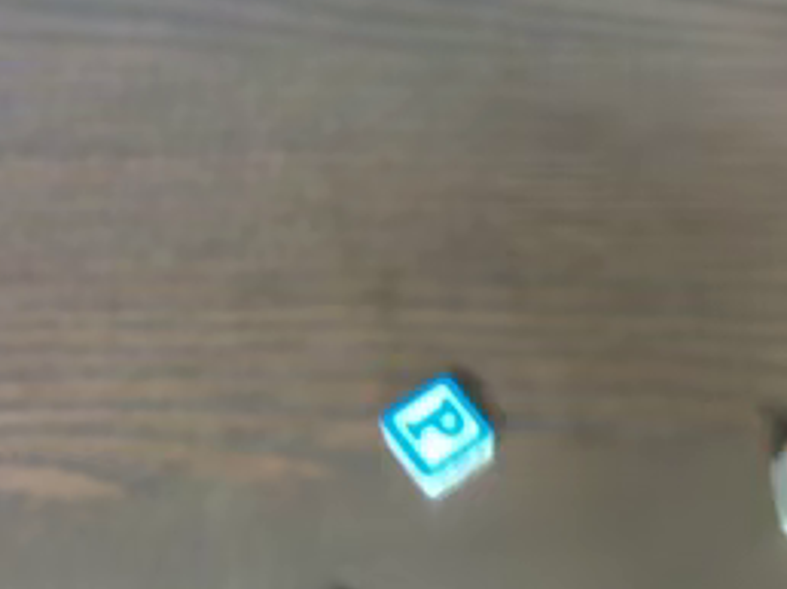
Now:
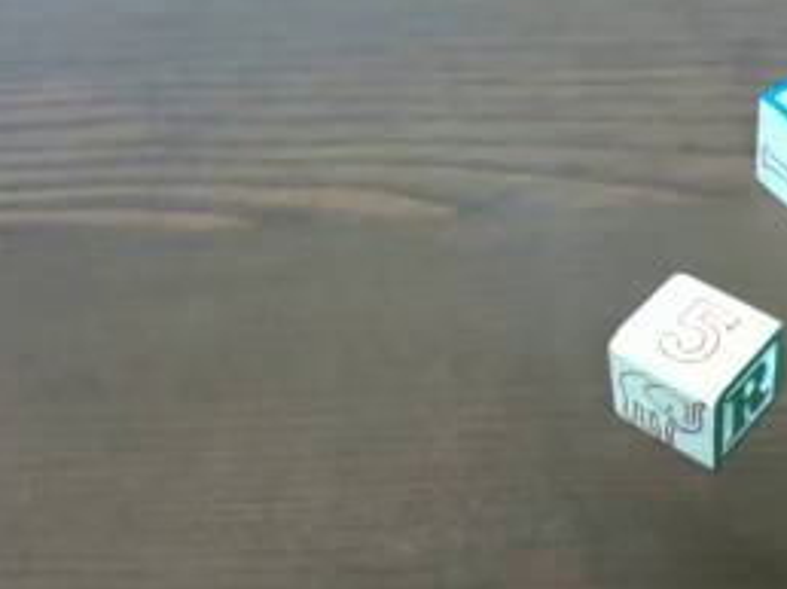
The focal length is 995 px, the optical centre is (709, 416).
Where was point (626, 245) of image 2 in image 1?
[279, 528]
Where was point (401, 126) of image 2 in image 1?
[66, 385]
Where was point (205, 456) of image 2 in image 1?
out of view
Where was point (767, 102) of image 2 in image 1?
[386, 422]
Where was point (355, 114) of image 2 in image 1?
[19, 370]
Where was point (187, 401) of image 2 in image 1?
out of view
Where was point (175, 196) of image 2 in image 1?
out of view
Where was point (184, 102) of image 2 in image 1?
out of view
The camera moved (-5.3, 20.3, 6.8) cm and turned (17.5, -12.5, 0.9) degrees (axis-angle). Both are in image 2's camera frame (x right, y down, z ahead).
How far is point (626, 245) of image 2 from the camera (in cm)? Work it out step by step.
Same point in image 1: (279, 528)
Lens distortion: small
Without the rotation = (279, 528) rotated by (-17.5, 12.5, -0.9) degrees = (499, 844)
Disparity in y = 844 - 245 = 599 px
Pixels from centre = 844 - 416 = 428 px
Depth = (focal length * move down - pixels from centre * move ahead) / disparity = (995 * 20.3 - 428 * 6.8) / 599 = (20198.5 - 2910.4) / 599 = 17288.1 / 599 = 28.9 cm
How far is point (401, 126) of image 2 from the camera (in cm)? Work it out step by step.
Same point in image 1: (66, 385)
Lens distortion: too large to triangulate
Estimated depth: about 32.3 cm
